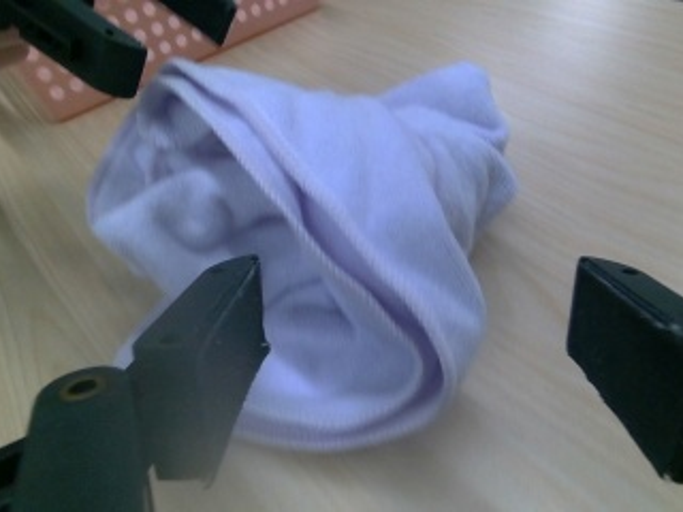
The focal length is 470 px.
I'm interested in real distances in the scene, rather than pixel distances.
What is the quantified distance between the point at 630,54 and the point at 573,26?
61mm

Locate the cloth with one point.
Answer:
(329, 214)

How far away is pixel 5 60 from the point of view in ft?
0.773

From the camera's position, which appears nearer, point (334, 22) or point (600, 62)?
point (600, 62)

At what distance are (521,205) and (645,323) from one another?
189mm

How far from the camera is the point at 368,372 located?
0.158 metres

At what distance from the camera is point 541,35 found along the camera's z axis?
372 millimetres

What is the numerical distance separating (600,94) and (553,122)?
0.158 feet

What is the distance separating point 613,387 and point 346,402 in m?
0.100

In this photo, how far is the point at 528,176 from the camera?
10.39 inches

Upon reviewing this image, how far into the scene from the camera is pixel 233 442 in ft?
0.617

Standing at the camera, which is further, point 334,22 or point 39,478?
point 334,22

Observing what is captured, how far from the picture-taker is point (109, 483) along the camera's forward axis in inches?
1.90

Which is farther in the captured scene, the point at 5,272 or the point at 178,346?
the point at 5,272

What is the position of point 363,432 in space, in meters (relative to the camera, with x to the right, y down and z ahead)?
(0.008, 0.063, 0.166)

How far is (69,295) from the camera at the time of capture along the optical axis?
25.5 centimetres

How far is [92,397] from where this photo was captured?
0.206ft

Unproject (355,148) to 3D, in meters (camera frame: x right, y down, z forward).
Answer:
(0.005, -0.036, 0.157)
